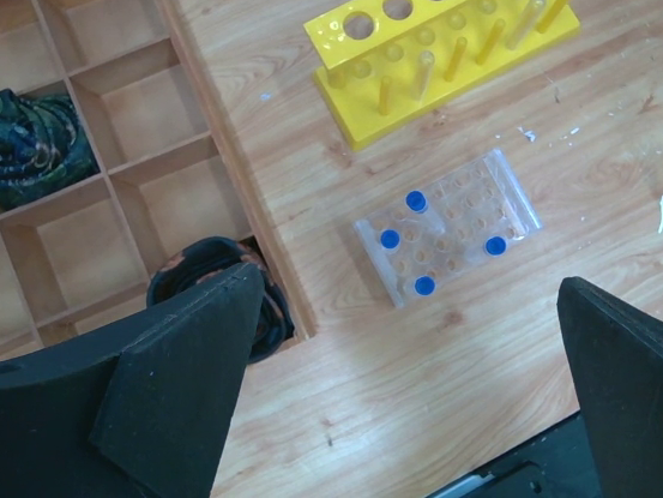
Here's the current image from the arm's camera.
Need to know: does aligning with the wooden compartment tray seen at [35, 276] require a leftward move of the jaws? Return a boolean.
True
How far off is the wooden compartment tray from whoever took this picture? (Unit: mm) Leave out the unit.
386
